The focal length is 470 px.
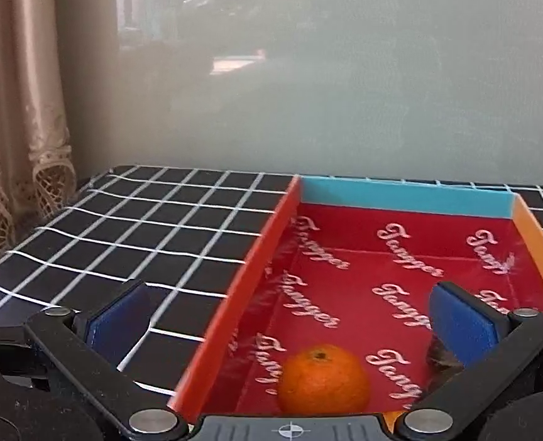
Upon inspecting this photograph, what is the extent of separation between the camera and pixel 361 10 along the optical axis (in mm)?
475

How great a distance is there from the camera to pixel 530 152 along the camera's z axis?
0.490 m

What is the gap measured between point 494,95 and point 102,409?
0.522 meters

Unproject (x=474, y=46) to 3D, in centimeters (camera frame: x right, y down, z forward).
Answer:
(22.5, -18.9, 45.9)

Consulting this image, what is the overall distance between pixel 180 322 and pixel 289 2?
0.378 metres

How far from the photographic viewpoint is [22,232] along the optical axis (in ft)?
1.899

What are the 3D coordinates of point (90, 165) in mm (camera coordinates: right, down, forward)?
(-258, -74, 634)

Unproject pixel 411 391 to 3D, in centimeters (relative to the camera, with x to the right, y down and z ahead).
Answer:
(7.0, 8.8, 22.1)

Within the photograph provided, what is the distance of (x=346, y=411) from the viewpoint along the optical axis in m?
0.185

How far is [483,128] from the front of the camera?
49.4cm

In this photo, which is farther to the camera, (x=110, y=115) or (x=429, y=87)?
(x=110, y=115)

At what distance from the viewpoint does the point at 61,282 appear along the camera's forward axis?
12.58 inches

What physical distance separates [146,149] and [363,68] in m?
0.299

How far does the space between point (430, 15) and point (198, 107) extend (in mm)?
297

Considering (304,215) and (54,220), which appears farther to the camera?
(54,220)

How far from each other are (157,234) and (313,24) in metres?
0.290

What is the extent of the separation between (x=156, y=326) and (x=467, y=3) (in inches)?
17.52

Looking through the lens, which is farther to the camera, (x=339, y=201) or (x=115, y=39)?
(x=115, y=39)

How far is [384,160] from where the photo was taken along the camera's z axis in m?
0.537

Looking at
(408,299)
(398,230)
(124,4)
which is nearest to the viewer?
(408,299)

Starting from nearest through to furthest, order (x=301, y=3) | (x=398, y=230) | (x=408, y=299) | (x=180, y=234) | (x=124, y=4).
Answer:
1. (x=408, y=299)
2. (x=398, y=230)
3. (x=180, y=234)
4. (x=301, y=3)
5. (x=124, y=4)

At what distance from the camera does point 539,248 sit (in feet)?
0.828

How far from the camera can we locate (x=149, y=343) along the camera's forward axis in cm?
26.4
